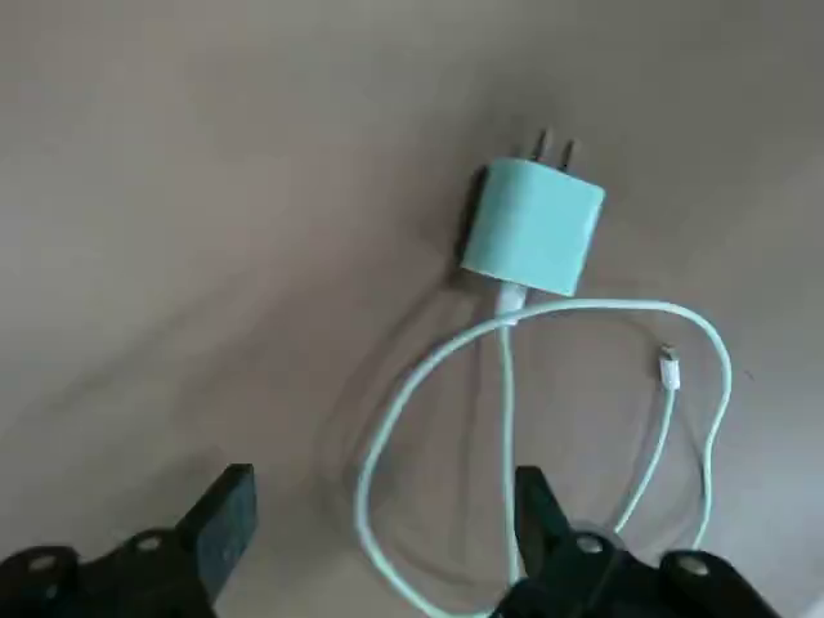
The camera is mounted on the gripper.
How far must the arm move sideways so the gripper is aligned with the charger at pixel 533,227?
About 5.0cm right, I think.
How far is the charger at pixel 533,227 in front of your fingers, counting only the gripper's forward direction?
Around 3.1cm forward.
